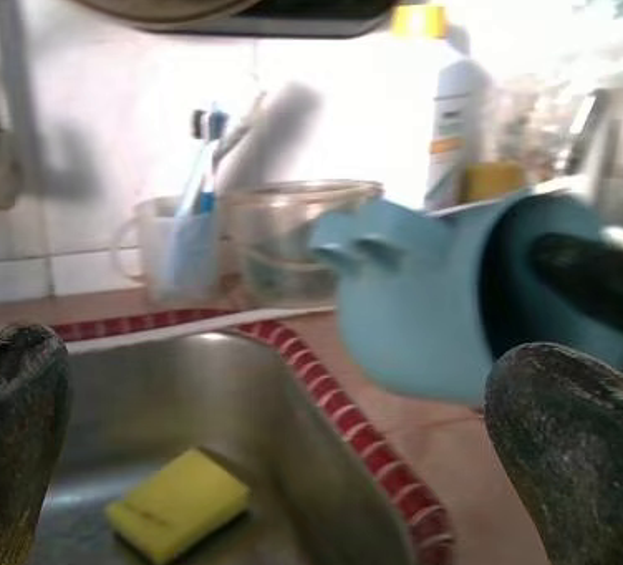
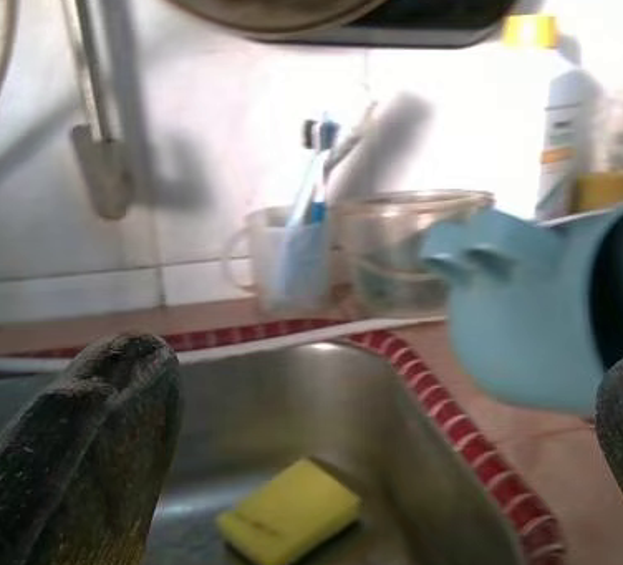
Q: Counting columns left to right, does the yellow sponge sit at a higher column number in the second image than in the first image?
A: yes
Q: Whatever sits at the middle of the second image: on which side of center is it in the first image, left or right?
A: left
